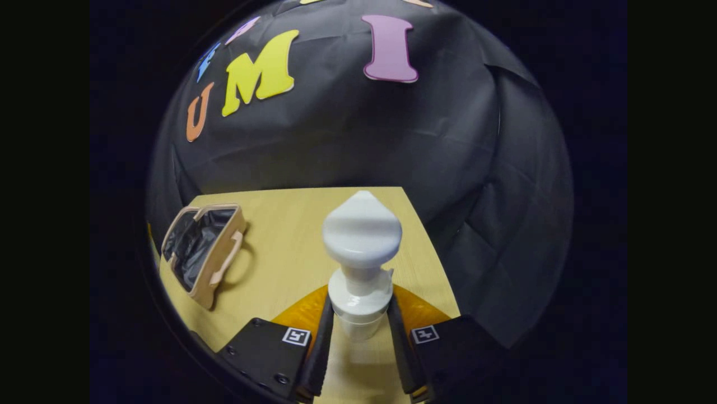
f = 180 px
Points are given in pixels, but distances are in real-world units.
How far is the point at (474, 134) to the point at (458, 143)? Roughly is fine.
Approximately 9 cm.

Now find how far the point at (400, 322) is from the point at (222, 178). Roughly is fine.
~77 cm

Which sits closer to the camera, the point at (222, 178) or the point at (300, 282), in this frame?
The point at (300, 282) is closer to the camera.

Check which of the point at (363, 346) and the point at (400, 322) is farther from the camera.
The point at (363, 346) is more distant.

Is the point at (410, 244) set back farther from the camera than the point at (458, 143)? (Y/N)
N

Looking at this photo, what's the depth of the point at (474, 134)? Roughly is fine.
It's roughly 55 cm from the lens.

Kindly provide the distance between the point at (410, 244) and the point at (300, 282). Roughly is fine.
Around 25 cm.

